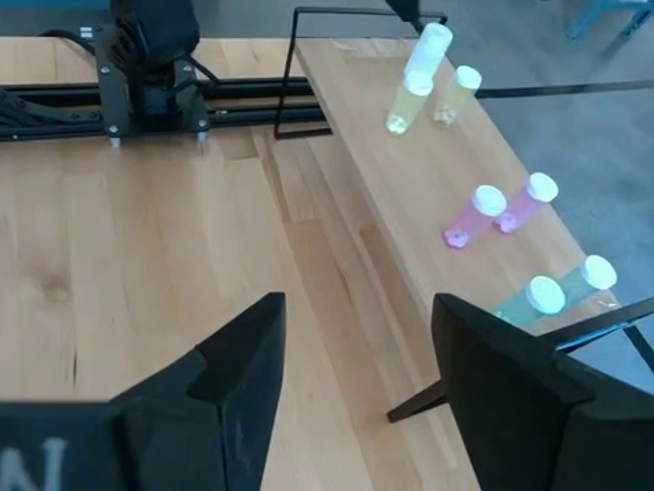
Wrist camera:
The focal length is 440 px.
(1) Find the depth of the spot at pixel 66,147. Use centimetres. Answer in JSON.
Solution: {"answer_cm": 52.1}
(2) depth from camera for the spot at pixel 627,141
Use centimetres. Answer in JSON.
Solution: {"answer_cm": 247.1}
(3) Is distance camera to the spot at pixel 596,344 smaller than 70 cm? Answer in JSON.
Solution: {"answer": false}
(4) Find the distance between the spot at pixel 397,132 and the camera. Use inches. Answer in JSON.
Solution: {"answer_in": 18.2}
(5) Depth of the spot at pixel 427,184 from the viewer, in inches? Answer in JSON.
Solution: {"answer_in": 17.1}
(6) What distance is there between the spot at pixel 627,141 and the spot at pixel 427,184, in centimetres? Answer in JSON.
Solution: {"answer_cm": 263.0}
